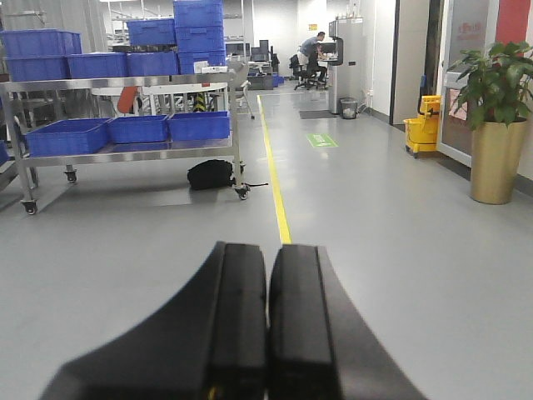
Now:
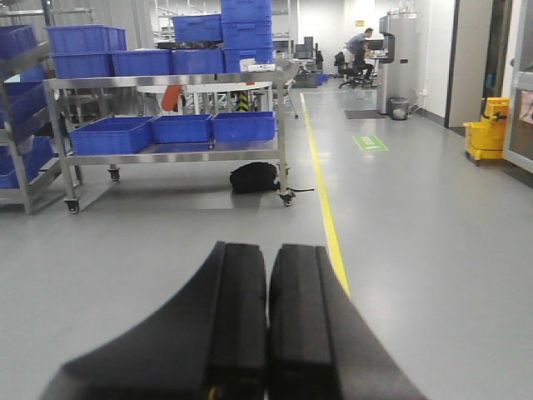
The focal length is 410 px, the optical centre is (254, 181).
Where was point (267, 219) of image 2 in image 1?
[224, 212]
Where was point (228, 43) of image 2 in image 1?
[182, 47]
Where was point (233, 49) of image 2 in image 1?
[187, 52]
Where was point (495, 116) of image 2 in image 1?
[429, 112]
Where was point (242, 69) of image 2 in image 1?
[196, 71]
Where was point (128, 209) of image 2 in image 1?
[87, 208]
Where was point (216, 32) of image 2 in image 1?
[170, 35]
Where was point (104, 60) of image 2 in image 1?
[59, 63]
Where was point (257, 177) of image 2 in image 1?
[214, 174]
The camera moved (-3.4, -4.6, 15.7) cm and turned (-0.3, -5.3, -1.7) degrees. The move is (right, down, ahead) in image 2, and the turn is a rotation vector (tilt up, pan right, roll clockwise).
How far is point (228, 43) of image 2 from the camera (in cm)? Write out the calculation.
In image 1: (182, 47)
Lens distortion: small
Without the rotation = (182, 47) rotated by (0.3, 5.3, 1.7) degrees = (224, 45)
Shift in x = 224 − 228 = -4 px, too small to triangulate
Estimated depth ≈ 251.2 cm
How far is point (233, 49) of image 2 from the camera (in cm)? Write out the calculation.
In image 1: (187, 52)
Lens distortion: small
Without the rotation = (187, 52) rotated by (0.3, 5.3, 1.7) degrees = (229, 50)
Shift in x = 229 − 233 = -4 px, too small to triangulate
Estimated depth ≈ 252.4 cm
